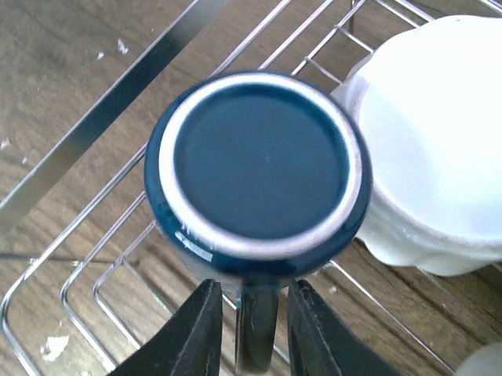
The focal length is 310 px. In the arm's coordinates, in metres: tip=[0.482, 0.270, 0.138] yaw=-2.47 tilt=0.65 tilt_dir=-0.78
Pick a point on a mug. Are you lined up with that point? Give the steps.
Mug: at (420, 97)
Spot straight below the gripper: (254, 298)
Offset right in the image ≈ 0.075 m
Offset up in the image ≈ 0.087 m
Image right, in the arm's axes = (cos(yaw), sin(yaw)) = (cos(-2.47), sin(-2.47)) = (-0.783, -0.622)
Image up, in the arm's axes = (-sin(yaw), cos(yaw)) = (0.622, -0.783)
Move = offset right × image right + offset up × image up = 0.075 × (-0.783, -0.622) + 0.087 × (0.622, -0.783) = (-0.005, -0.115) m
Target = tip + move = (0.482, 0.270) + (-0.005, -0.115) = (0.477, 0.155) m
Distance to move = √((-0.005)² + (-0.115)²) = 0.115 m
Lined up (within 0.02 m)? 0.115 ≥ 0.02, so no
